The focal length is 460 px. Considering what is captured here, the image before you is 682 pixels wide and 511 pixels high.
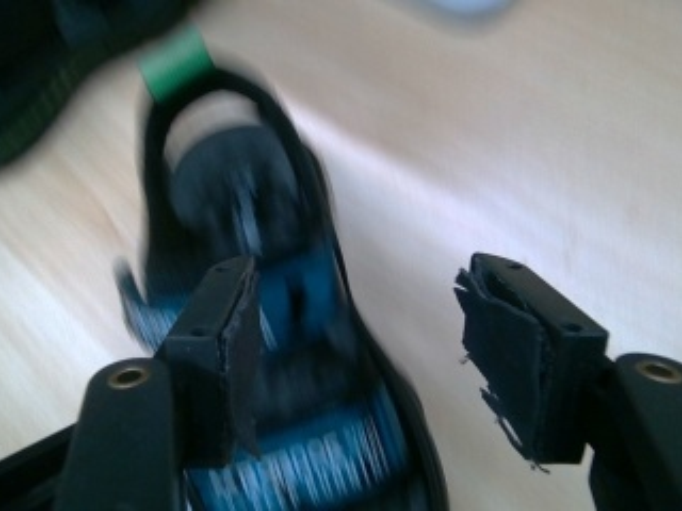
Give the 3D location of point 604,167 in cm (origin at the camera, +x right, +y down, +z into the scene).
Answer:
(11.7, -3.9, 20.9)

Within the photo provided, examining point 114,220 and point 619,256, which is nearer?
point 619,256

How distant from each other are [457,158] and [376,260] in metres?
0.06

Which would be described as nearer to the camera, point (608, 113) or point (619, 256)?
point (619, 256)

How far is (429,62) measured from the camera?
9.17 inches

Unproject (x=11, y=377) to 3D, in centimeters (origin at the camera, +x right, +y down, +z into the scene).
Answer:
(-14.5, 5.4, 19.8)

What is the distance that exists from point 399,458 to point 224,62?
0.21 m

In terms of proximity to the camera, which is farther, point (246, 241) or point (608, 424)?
point (246, 241)

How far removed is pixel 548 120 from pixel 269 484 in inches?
7.66

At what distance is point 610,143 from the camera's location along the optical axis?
212mm

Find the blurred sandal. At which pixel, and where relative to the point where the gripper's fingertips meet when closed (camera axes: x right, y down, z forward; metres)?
(280, 320), offset (-0.023, 0.013, 0.023)

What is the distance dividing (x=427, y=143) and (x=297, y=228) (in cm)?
9.9

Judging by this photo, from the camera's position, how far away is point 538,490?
0.17 m

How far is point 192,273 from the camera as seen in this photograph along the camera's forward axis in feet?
0.48

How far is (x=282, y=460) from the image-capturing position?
0.404 ft

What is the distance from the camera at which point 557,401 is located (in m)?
0.07

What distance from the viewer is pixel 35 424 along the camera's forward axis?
191 millimetres

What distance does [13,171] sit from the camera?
23.2cm
